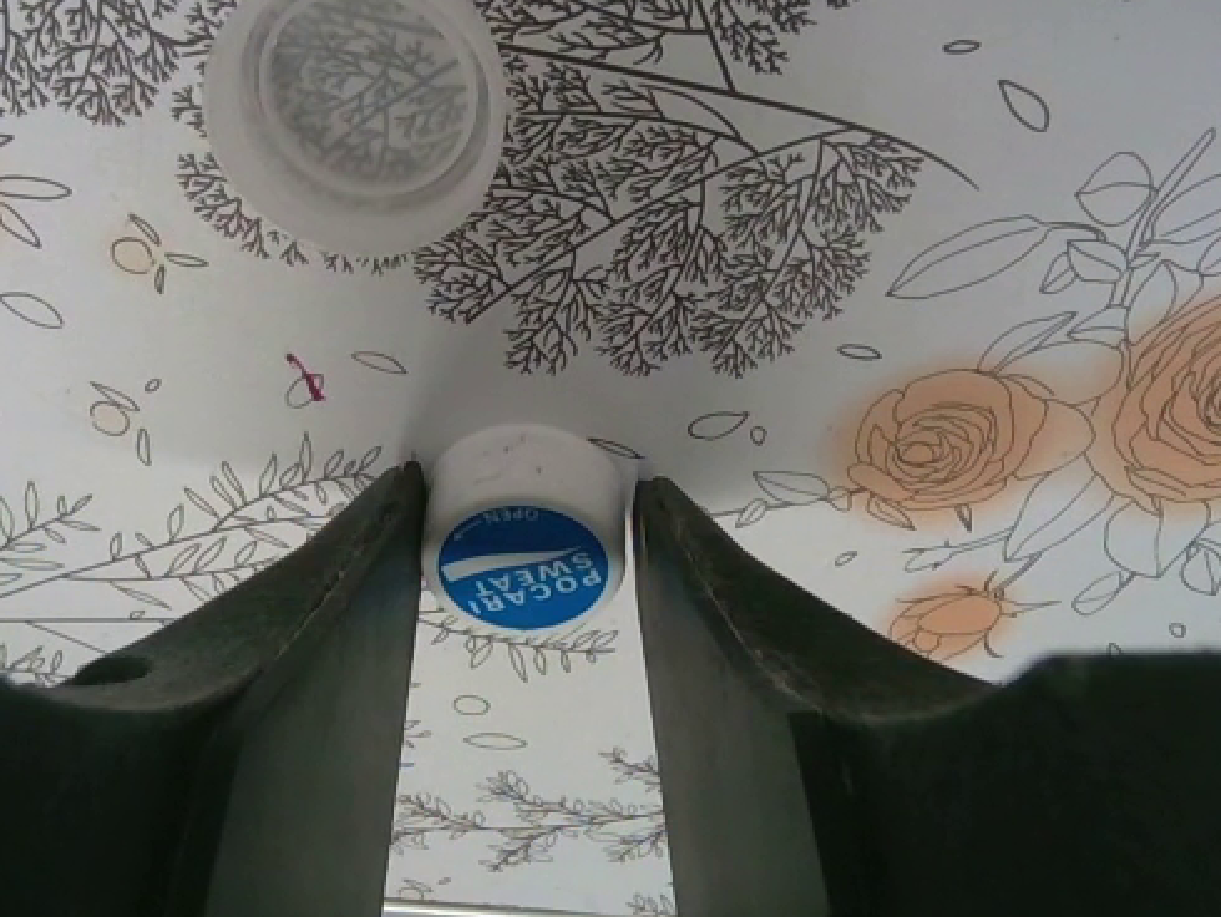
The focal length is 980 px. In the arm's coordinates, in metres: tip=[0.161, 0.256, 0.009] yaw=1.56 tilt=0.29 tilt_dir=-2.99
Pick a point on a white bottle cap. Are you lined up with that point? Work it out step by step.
White bottle cap: pixel (524, 551)
Going straight down, the gripper lands at: (526, 493)
Offset right in the image ≈ 0.001 m
Offset up in the image ≈ 0.002 m
Image right, in the arm's axes = (cos(yaw), sin(yaw)) = (cos(1.56), sin(1.56)) = (0.011, 1.000)
Image up, in the arm's axes = (-sin(yaw), cos(yaw)) = (-1.000, 0.011)
Move = offset right * image right + offset up * image up = 0.001 * (0.011, 1.000) + 0.002 * (-1.000, 0.011) = (-0.002, 0.001) m
Target = tip + move = (0.161, 0.256) + (-0.002, 0.001) = (0.159, 0.257) m
Distance to move = sqrt((-0.002)^2 + 0.001^2) = 0.002 m
Lined up (within 0.02 m)? 0.002 < 0.02, so yes
